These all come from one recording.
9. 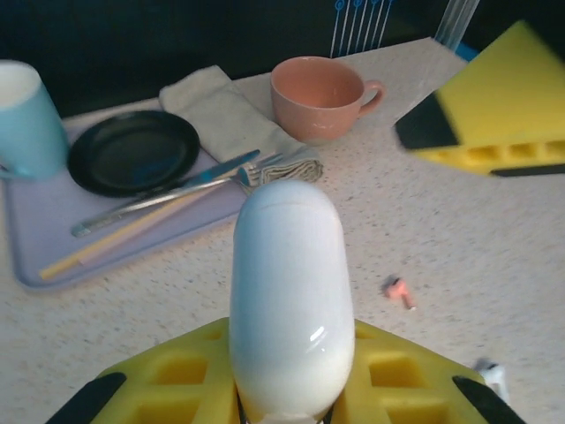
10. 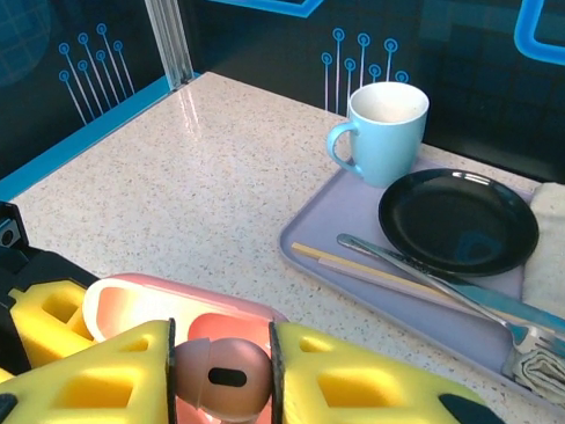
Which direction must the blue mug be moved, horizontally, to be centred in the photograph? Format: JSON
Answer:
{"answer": "left"}
